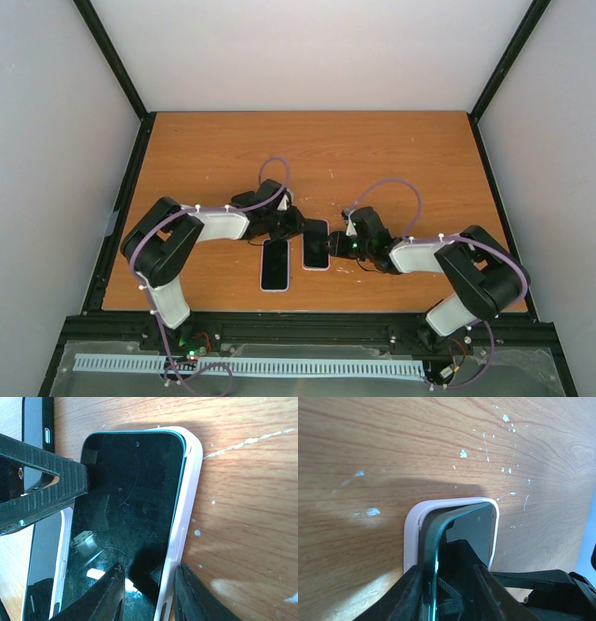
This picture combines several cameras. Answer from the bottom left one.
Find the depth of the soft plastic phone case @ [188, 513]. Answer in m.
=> 0.091
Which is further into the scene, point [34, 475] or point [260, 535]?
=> point [34, 475]
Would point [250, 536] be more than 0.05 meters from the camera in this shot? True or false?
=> true
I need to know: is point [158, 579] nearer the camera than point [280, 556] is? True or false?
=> false
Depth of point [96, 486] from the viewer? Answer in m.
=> 0.124
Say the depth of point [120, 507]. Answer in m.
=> 0.112
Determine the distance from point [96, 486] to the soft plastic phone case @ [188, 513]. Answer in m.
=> 0.067
